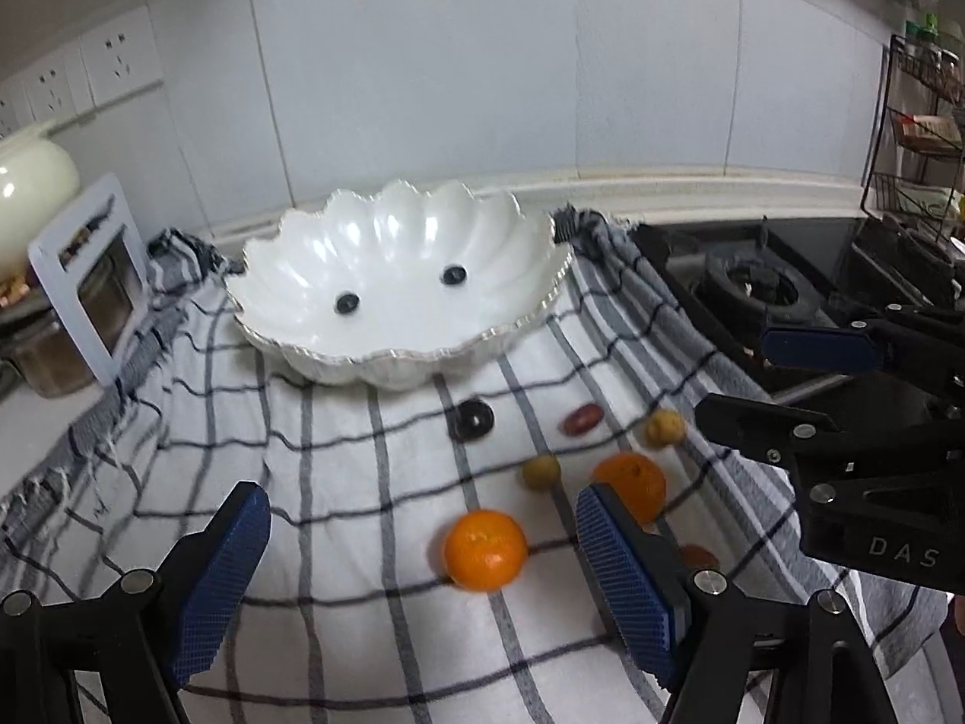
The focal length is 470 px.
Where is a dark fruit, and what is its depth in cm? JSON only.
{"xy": [472, 420], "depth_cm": 29.9}
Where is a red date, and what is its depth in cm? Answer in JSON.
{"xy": [582, 417], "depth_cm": 29.9}
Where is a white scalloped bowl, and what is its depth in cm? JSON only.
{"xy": [404, 292], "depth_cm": 43.3}
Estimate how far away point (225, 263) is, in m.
0.474
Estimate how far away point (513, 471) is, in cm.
28.8
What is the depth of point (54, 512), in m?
0.275
